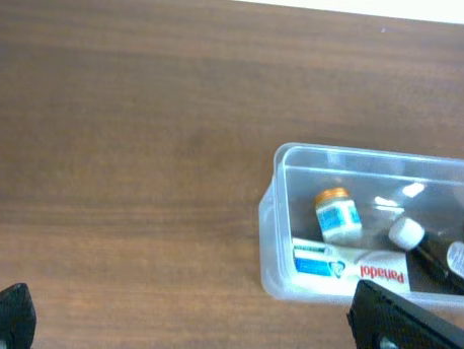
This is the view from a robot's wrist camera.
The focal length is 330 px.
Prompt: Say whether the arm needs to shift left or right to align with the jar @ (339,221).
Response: right

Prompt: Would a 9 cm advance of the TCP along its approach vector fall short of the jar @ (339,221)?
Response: yep

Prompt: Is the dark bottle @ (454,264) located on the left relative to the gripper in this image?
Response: nope

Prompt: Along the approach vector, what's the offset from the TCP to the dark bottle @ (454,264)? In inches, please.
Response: approximately 7.5 in

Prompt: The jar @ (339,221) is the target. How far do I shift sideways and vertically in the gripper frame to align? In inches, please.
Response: 5.8 in right / 4.3 in down

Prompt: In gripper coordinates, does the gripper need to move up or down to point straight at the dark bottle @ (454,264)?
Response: down

